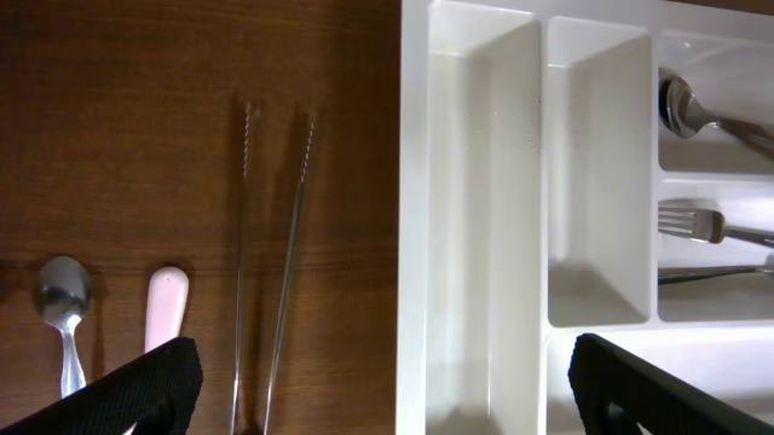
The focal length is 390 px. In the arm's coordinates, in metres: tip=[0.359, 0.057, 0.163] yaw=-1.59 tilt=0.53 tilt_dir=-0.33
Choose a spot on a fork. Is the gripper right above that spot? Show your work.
Fork: at (697, 224)
Going straight down, the gripper lands at: (340, 279)
Error right in the image ≈ 0.273 m
Error up in the image ≈ 0.041 m
Image right, in the arm's axes = (cos(yaw), sin(yaw)) = (cos(-1.59), sin(-1.59)) = (-0.019, -1.000)
Image up, in the arm's axes = (-sin(yaw), cos(yaw)) = (1.000, -0.019)
Move = error right × image right + error up × image up = 0.273 × (-0.019, -1.000) + 0.041 × (1.000, -0.019) = (0.036, -0.274) m
Goal = tip + move = (0.359, 0.057) + (0.036, -0.274) = (0.395, -0.217) m
Distance to move = √(0.036² + (-0.274)²) = 0.276 m
Lined up (within 0.02 m)? 0.276 ≥ 0.02, so no
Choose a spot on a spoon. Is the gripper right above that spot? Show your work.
Spoon: at (63, 295)
Going straight down, the gripper lands at: (340, 279)
Error right in the image ≈ -0.163 m
Error up in the image ≈ -0.008 m
Image right, in the arm's axes = (cos(yaw), sin(yaw)) = (cos(-1.59), sin(-1.59)) = (-0.019, -1.000)
Image up, in the arm's axes = (-sin(yaw), cos(yaw)) = (1.000, -0.019)
Move = error right × image right + error up × image up = -0.163 × (-0.019, -1.000) + (-0.008) × (1.000, -0.019) = (-0.005, 0.163) m
Goal = tip + move = (0.359, 0.057) + (-0.005, 0.163) = (0.354, 0.220) m
Distance to move = √((-0.005)² + 0.163²) = 0.163 m
Lined up (within 0.02 m)? 0.163 ≥ 0.02, so no
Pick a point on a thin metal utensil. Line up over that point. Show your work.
Thin metal utensil: at (302, 181)
Going straight down, the gripper lands at: (340, 279)
Error right in the image ≈ -0.026 m
Error up in the image ≈ 0.065 m
Image right, in the arm's axes = (cos(yaw), sin(yaw)) = (cos(-1.59), sin(-1.59)) = (-0.019, -1.000)
Image up, in the arm's axes = (-sin(yaw), cos(yaw)) = (1.000, -0.019)
Move = error right × image right + error up × image up = -0.026 × (-0.019, -1.000) + 0.065 × (1.000, -0.019) = (0.065, 0.025) m
Goal = tip + move = (0.359, 0.057) + (0.065, 0.025) = (0.424, 0.082) m
Distance to move = √(0.065² + 0.025²) = 0.070 m
Lined up to begin with (within 0.02 m)? 0.070 ≥ 0.02, so no
